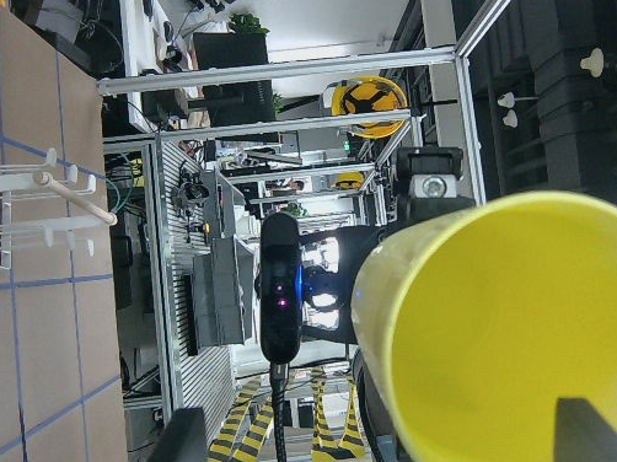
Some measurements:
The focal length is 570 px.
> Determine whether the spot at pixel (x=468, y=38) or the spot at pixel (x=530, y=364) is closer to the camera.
The spot at pixel (x=530, y=364)
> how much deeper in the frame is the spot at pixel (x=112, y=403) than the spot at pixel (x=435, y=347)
Around 44.6 inches
